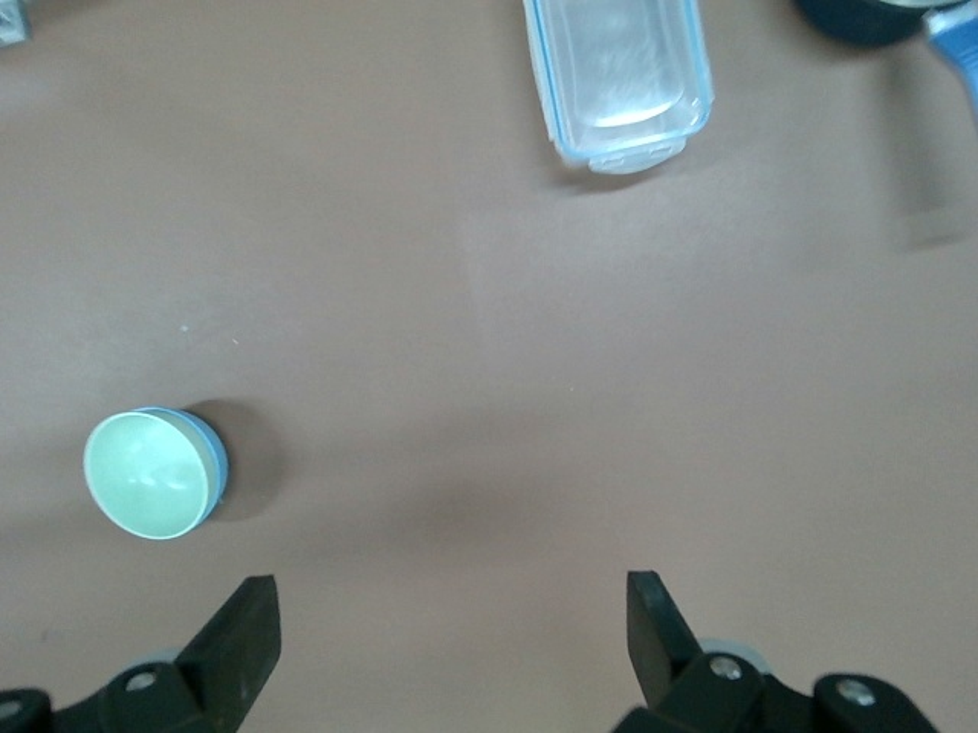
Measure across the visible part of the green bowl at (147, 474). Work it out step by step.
True size ≈ 13.6 cm
Opposite edges: (107, 516), (202, 421)
Size in pixels = √((202 - 107)² + (516 - 421)²) = 134 px
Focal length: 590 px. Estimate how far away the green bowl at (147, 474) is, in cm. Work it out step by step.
Depth = focal length × true size / size in pixels = 590 × 13.6 / 134 = 59.9 cm
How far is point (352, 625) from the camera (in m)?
0.655
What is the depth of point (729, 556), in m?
0.600
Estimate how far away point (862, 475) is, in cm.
57.9
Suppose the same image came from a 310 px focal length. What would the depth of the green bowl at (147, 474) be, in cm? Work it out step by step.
Depth = focal length × true size / size in pixels = 310 × 13.6 / 134 = 31.5 cm
